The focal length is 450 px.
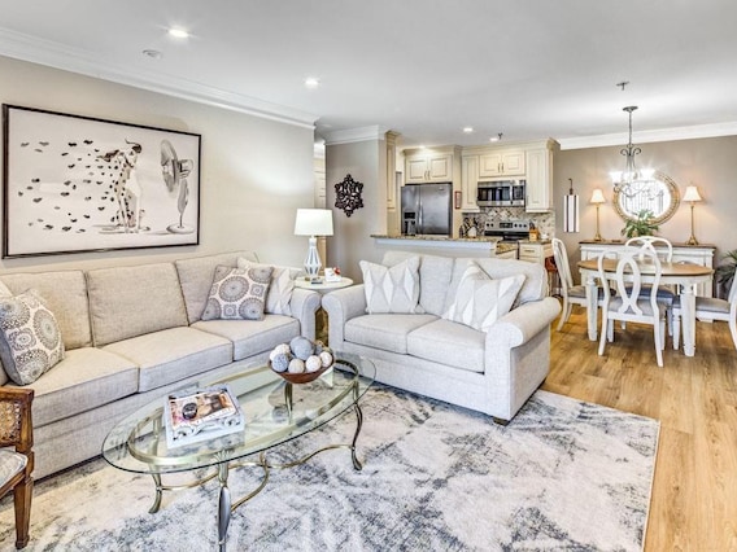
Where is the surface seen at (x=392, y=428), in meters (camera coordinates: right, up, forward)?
(0.15, -0.92, 2.75)

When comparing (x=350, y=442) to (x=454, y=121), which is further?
(x=454, y=121)

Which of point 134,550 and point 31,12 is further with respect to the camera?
point 31,12

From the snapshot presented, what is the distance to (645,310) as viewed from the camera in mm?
3970

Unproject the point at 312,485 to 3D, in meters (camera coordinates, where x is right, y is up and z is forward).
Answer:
(-0.27, -1.00, 2.18)

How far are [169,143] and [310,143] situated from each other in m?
1.64

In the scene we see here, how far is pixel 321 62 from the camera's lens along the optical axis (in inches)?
126

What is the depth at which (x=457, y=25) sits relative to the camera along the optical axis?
2.57 metres

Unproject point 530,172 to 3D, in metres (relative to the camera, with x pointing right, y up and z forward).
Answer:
(2.36, 1.51, 6.54)

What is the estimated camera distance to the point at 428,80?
3625 millimetres

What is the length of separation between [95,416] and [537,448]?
92.5 inches

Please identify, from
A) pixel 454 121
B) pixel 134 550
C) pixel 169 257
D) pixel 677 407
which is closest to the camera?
pixel 134 550

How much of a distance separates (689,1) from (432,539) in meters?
2.86

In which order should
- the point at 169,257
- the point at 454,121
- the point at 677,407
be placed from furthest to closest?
the point at 454,121 > the point at 169,257 > the point at 677,407

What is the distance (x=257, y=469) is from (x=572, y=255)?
5795mm

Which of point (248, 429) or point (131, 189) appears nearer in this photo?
point (248, 429)

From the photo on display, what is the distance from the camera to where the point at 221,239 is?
4.17 m

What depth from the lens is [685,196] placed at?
5.64 meters

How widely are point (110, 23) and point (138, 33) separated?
0.15m

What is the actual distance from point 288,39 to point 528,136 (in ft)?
14.1

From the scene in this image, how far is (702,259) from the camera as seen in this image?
5.51m

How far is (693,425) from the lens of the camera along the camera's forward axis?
2.71m

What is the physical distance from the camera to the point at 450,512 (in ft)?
6.46
